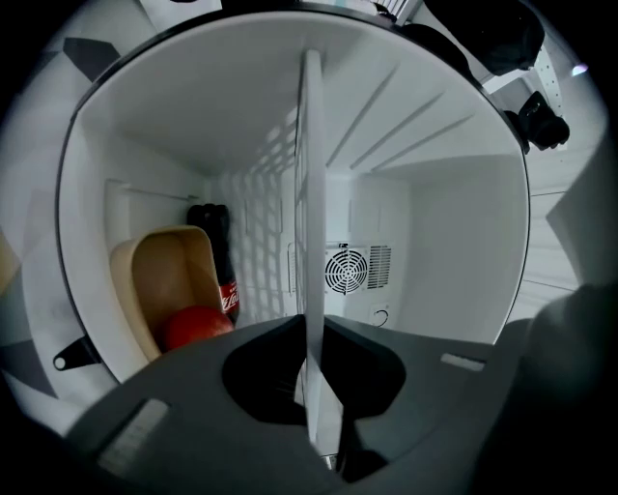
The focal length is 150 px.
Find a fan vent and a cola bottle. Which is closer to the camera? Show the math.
Fan vent: pixel (346, 269), depth ~ 25.4 cm
Cola bottle: pixel (210, 217), depth ~ 17.3 cm
Comparison: 17.3 < 25.4
Closer to the camera: cola bottle
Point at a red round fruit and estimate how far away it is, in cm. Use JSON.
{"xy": [191, 318], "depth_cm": 10.5}
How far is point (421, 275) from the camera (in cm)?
22.7
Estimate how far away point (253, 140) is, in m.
0.137
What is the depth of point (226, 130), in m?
0.119
